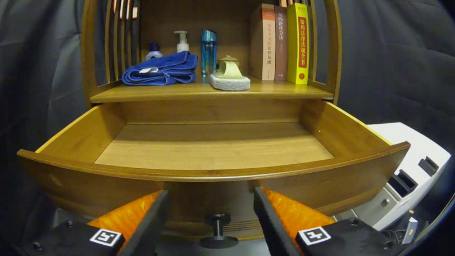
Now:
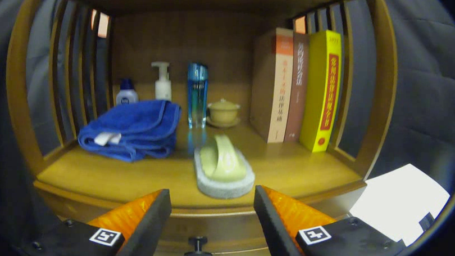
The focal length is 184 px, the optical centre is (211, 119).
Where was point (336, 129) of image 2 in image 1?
[311, 69]
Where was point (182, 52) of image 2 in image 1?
[196, 25]
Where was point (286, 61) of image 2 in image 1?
[270, 24]
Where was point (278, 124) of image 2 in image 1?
[268, 66]
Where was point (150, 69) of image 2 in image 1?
[172, 36]
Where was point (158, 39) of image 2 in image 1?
[177, 15]
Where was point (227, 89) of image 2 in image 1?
[231, 50]
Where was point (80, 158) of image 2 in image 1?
[125, 88]
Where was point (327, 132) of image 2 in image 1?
[304, 69]
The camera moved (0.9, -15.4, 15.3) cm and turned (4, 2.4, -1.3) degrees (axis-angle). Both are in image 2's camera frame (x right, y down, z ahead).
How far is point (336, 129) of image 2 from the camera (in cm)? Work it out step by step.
Same point in image 1: (311, 69)
Lens distortion: too large to triangulate
Depth: about 31.0 cm
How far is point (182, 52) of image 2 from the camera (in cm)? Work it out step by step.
Same point in image 1: (196, 25)
Lens distortion: too large to triangulate
Depth: about 48.7 cm
